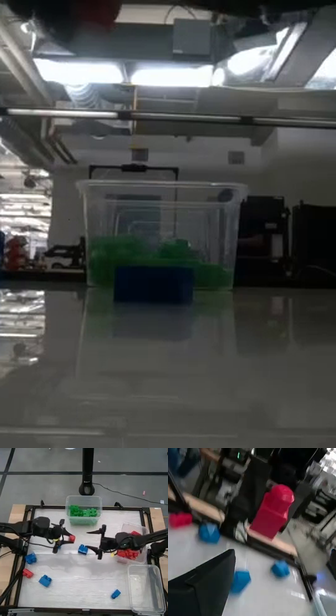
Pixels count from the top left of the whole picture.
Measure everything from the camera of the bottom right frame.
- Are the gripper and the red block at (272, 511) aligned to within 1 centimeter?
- no
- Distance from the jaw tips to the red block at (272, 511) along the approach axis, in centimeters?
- 4.6 centimeters
